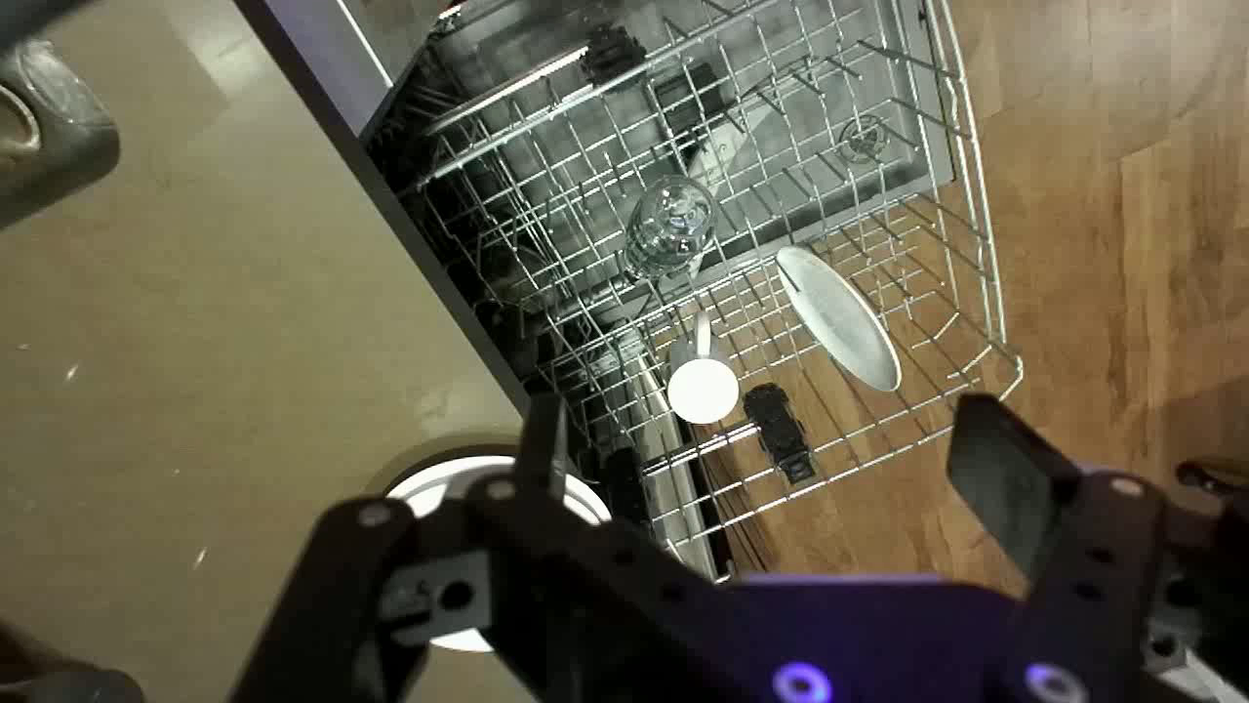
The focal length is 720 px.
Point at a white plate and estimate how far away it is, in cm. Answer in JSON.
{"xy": [834, 310], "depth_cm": 80.9}
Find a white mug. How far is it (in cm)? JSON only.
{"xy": [705, 389], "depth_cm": 81.9}
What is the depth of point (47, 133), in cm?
40.1
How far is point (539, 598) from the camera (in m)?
0.10
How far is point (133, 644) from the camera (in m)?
0.61
